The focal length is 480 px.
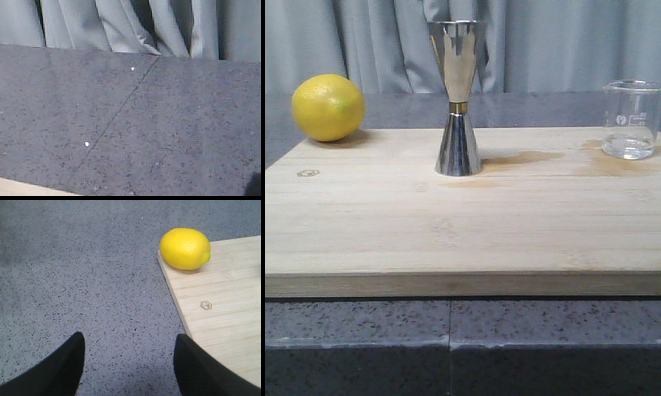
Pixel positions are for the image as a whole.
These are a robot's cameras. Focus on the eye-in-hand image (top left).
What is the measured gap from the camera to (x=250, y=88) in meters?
0.61

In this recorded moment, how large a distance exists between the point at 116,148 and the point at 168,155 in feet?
0.19

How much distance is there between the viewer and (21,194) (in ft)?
1.47

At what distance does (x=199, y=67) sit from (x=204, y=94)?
0.08 meters

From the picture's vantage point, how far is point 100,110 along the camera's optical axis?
59.8 cm

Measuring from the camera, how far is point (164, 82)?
64.2cm

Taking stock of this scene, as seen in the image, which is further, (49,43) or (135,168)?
(49,43)

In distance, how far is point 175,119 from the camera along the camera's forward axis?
0.56 metres

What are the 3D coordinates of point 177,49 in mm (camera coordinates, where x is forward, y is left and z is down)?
(698, -69, -70)

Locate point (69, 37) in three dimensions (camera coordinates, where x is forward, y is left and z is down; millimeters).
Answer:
(763, 98, -97)

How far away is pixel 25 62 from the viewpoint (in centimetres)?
74.5

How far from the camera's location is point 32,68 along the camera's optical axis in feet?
2.38

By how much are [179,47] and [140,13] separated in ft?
0.25

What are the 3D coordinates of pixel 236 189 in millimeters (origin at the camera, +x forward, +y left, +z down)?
(453, -97, 84)

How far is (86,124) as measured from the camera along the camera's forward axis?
1.885 ft

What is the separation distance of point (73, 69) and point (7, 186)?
28.0cm

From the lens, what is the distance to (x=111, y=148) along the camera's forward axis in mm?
527

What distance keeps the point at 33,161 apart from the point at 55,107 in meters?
0.11

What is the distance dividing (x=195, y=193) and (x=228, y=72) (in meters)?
0.24
